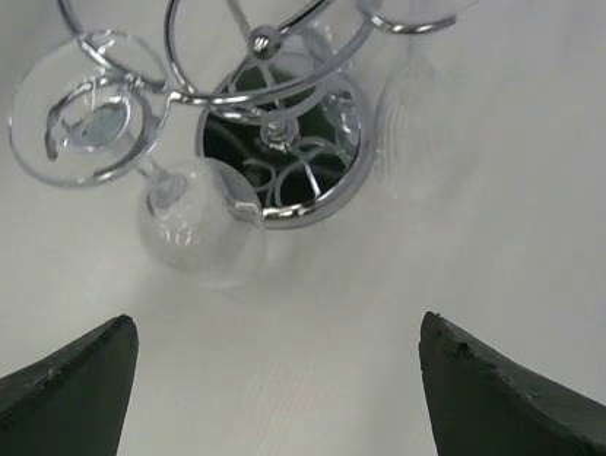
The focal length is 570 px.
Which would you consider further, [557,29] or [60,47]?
[557,29]

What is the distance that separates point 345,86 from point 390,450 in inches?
11.08

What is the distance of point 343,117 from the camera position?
1.508ft

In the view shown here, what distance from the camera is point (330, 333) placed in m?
0.429

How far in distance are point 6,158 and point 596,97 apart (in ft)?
1.651

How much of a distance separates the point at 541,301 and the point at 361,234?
0.139 meters

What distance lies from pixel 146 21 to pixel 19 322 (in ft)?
0.958

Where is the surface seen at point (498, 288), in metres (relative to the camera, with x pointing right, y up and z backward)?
(0.143, -0.045, -0.419)

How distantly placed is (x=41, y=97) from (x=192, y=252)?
0.121 m

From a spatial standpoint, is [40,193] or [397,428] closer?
[397,428]

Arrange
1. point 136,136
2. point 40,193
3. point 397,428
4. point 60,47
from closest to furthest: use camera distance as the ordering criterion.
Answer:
point 136,136 < point 60,47 < point 397,428 < point 40,193

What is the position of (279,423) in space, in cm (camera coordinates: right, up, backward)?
(-1.7, -14.4, -41.8)

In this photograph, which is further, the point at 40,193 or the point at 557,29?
the point at 40,193

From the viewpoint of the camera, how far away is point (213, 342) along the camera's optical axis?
44.2 centimetres

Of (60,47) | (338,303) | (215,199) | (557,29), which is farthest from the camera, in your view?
(557,29)

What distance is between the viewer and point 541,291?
0.414 meters

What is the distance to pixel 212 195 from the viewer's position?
1.044ft

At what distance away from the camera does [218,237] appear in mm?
326

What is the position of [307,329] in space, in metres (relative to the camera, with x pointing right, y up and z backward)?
(0.003, -0.077, -0.433)

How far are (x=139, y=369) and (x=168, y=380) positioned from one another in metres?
0.026

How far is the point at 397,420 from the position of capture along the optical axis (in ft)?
1.331

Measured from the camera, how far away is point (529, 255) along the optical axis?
1.384ft

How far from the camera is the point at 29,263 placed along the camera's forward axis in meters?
0.486
